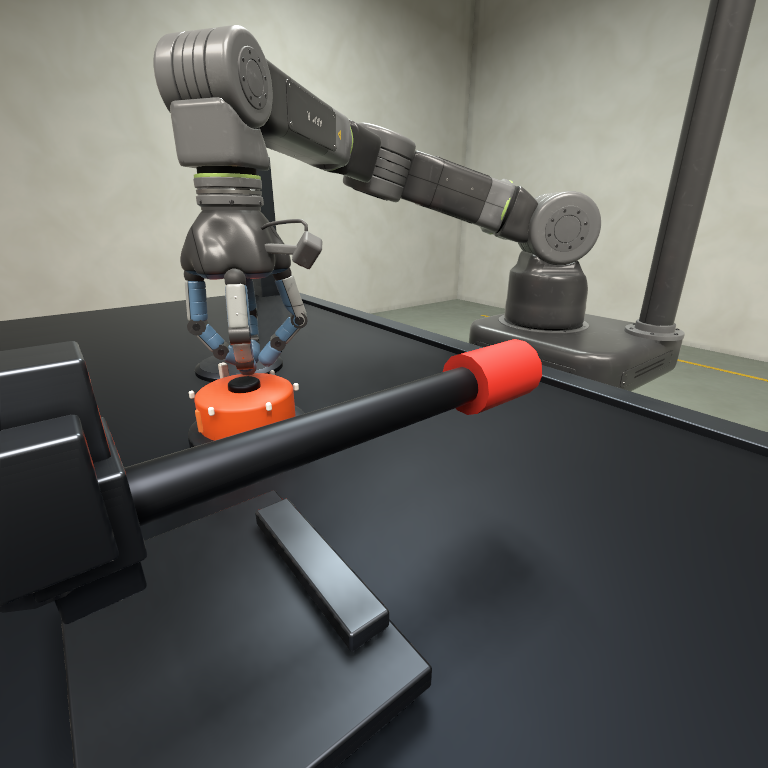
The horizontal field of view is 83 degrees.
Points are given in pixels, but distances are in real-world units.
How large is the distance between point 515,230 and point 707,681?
653 mm

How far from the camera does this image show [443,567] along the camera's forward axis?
0.290 meters

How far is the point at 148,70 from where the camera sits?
2.927m

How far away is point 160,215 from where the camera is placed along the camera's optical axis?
10.559ft

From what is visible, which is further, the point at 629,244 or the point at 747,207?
the point at 629,244

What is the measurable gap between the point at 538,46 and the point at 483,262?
6.551ft

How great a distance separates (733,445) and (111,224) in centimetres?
367.3

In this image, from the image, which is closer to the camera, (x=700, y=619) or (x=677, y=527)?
(x=700, y=619)

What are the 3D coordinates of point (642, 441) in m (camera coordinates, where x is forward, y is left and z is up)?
(0.447, -0.268, -0.060)

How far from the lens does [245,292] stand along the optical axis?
391 millimetres

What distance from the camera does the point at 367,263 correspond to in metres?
4.466

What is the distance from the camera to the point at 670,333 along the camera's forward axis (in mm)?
719

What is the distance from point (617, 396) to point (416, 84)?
4700 millimetres

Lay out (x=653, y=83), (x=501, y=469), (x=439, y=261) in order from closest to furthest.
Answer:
(x=501, y=469)
(x=653, y=83)
(x=439, y=261)

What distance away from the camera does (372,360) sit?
69.0cm

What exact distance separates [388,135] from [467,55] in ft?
16.251

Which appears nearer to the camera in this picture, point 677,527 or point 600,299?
point 677,527

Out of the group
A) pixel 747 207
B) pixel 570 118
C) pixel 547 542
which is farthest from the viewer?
pixel 570 118

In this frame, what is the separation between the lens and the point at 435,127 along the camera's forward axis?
176.46 inches

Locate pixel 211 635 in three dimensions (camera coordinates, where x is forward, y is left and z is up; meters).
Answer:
(0.221, 0.089, -0.129)

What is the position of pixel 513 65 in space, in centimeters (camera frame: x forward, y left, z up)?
(416.5, -125.2, 307.9)

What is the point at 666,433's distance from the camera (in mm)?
463

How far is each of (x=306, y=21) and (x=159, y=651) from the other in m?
4.448
